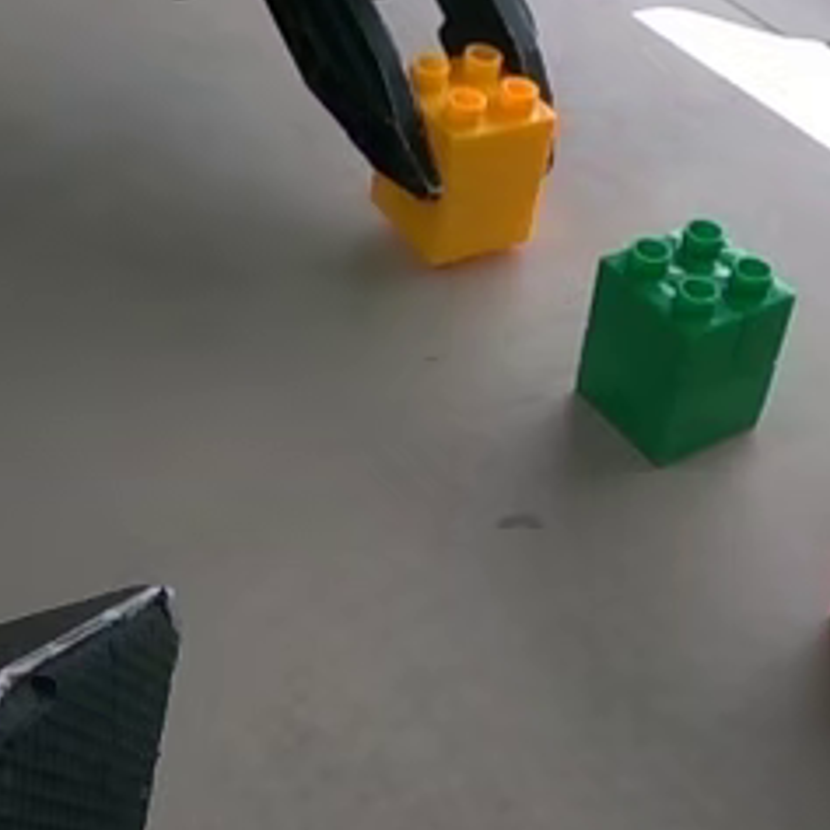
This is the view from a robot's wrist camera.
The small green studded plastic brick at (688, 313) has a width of 39 mm.
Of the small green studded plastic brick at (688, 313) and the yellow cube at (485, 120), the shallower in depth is the small green studded plastic brick.
